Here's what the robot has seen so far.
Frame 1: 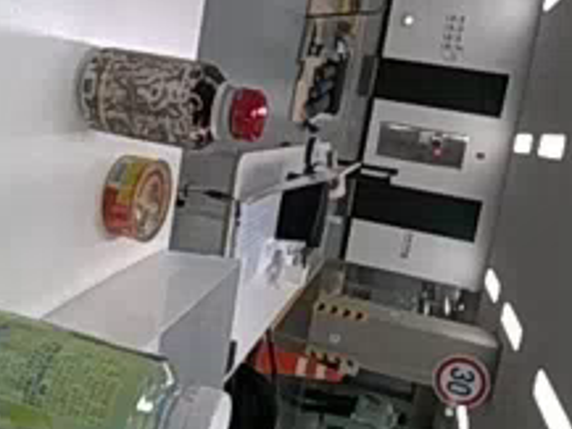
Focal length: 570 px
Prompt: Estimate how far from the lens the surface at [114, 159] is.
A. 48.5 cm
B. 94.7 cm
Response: A

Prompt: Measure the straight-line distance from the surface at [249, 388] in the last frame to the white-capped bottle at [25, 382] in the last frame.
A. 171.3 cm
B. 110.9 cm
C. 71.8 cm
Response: A

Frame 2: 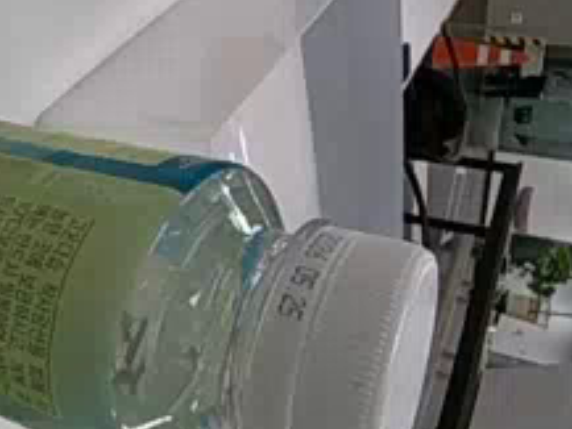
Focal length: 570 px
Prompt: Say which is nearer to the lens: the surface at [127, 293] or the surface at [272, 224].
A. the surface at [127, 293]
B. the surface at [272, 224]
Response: A

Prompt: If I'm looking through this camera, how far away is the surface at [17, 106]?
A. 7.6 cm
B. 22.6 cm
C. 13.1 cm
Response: B

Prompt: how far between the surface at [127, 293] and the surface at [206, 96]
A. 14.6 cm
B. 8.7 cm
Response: A

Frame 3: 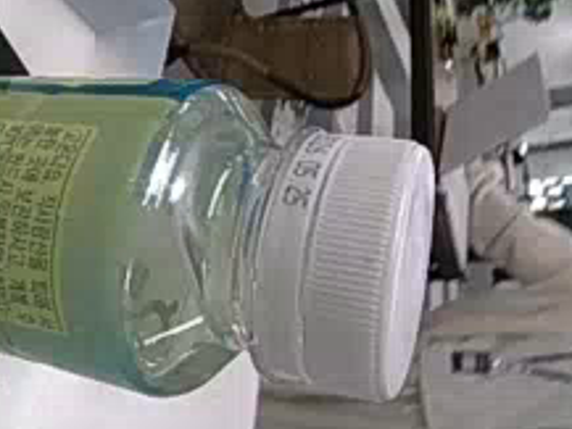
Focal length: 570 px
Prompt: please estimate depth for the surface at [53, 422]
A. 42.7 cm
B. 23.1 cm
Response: A

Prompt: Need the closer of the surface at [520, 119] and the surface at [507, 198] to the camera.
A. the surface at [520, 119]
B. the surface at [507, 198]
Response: A

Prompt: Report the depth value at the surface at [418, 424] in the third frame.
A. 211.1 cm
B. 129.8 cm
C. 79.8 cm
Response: B

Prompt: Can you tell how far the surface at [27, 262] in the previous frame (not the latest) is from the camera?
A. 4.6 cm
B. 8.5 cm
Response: B

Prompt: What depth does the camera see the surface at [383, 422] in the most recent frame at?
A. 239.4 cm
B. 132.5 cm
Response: B

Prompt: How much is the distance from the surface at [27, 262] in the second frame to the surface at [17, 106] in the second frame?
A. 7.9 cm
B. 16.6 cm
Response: B

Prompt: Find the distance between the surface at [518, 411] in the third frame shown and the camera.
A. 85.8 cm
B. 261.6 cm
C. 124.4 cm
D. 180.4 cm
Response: C

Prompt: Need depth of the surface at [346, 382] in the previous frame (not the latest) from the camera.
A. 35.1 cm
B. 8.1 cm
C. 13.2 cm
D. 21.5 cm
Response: B

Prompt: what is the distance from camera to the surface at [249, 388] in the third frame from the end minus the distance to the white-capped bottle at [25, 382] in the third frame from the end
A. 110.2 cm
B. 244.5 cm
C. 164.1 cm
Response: C

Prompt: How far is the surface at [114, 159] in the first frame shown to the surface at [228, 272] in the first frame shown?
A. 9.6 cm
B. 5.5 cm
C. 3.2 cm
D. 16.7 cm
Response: D

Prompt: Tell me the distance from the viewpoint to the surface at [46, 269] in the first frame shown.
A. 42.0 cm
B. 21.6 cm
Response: A

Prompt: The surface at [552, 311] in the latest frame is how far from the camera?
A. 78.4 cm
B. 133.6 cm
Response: B

